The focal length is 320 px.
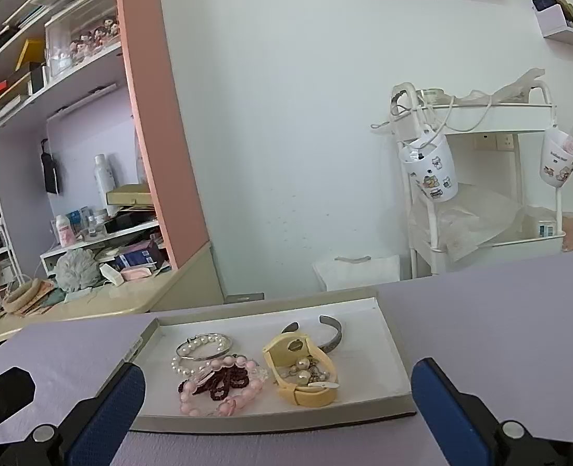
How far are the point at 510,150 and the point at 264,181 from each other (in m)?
0.746

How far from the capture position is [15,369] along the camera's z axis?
3.82 inches

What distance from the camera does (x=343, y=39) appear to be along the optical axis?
2.515 ft

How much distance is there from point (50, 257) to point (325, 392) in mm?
951

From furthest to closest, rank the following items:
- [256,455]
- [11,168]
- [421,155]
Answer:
[11,168] → [421,155] → [256,455]

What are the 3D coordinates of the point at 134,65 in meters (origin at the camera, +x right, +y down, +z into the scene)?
(-0.343, -0.400, 0.614)

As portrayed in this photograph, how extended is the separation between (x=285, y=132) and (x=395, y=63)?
37.0 cm

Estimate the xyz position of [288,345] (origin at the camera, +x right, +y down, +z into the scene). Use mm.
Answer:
(2, 103, 283)

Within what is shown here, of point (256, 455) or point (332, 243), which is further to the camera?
point (332, 243)

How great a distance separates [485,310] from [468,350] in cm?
8.0

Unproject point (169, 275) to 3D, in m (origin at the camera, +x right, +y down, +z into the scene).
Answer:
(-0.264, 0.092, 0.688)

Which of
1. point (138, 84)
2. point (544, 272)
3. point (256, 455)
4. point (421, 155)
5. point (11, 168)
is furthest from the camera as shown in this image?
point (11, 168)

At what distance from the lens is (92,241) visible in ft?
2.425

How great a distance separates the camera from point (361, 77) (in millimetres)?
791

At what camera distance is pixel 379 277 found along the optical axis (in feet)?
2.778

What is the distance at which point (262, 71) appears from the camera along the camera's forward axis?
0.810m

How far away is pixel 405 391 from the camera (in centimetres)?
22.2

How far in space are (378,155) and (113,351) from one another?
77.5 cm

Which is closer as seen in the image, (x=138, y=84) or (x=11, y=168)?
(x=138, y=84)

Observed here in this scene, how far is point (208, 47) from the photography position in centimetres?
79.9

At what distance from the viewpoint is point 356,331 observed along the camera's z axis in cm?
32.9

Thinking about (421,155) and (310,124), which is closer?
(421,155)

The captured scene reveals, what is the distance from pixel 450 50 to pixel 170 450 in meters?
1.060
